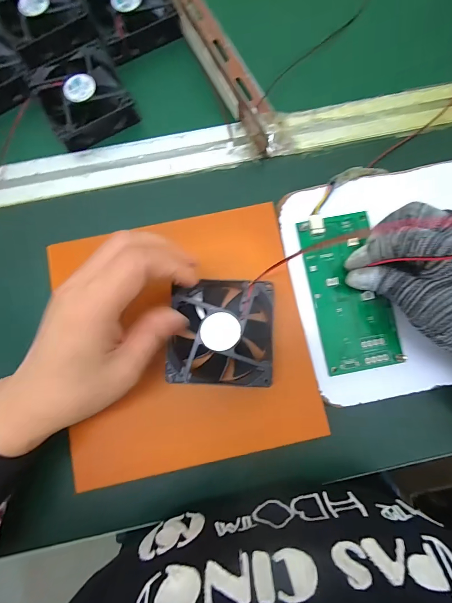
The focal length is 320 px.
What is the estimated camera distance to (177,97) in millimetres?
365

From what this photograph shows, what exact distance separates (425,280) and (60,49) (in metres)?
0.406

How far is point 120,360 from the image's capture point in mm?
194

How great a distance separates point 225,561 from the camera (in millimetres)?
189

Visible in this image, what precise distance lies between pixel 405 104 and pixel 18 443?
0.440 metres

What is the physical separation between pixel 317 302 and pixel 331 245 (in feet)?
0.169

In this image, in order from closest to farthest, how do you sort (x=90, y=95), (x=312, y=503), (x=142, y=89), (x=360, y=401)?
(x=312, y=503)
(x=360, y=401)
(x=90, y=95)
(x=142, y=89)

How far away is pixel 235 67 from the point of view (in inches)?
12.86

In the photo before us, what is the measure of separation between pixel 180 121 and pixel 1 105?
0.597ft

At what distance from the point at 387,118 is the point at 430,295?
0.684ft

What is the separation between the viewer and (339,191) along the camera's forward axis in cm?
28.6

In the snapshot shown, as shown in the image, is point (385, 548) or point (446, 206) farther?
point (446, 206)

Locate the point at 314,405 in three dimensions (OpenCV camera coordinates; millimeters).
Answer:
(72, 84, 262)

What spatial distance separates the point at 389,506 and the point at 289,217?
23.2 cm

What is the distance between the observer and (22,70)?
0.995ft

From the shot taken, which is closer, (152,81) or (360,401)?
(360,401)

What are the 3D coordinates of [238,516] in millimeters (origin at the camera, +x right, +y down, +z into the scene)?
(9, 147, 223)

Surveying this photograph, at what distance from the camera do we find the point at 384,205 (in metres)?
0.286

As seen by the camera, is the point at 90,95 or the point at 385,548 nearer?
the point at 385,548

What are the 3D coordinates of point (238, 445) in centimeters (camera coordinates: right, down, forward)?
(1.0, 11.4, 25.6)

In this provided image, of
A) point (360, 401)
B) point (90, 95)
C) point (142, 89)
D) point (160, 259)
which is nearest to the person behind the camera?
point (160, 259)

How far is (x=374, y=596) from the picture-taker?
168 millimetres

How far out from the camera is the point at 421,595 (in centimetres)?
16.9
